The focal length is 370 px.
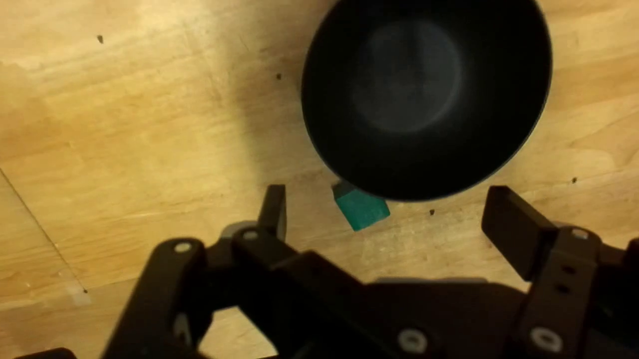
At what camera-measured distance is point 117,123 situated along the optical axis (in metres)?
0.321

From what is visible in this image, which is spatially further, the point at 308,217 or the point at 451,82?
the point at 308,217

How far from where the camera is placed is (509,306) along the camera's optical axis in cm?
8.8

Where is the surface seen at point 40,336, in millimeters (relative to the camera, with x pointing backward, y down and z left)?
(-407, 173, 312)

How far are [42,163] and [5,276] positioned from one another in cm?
14.2

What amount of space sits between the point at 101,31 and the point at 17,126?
0.119 m

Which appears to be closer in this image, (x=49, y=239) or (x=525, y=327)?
(x=525, y=327)

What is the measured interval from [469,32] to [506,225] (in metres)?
0.203

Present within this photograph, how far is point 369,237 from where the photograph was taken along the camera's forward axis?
1.195ft

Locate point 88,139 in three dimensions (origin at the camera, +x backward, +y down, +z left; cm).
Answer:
(-32.6, -3.7, 20.7)

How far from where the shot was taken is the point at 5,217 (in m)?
0.353

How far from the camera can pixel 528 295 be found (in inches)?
3.23

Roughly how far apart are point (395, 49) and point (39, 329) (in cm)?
47.1

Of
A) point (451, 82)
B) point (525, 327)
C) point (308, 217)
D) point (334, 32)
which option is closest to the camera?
point (525, 327)

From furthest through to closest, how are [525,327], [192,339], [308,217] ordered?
1. [308,217]
2. [192,339]
3. [525,327]

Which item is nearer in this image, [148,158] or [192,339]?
[192,339]

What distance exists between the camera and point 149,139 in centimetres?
32.6

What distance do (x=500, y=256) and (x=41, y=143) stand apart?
1.475ft

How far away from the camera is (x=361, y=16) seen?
285 millimetres

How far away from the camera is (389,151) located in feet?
1.054

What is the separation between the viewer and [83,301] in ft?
1.279

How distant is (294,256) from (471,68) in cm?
26.6

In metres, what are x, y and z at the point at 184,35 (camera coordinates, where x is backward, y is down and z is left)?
(-0.296, -0.118, 0.111)
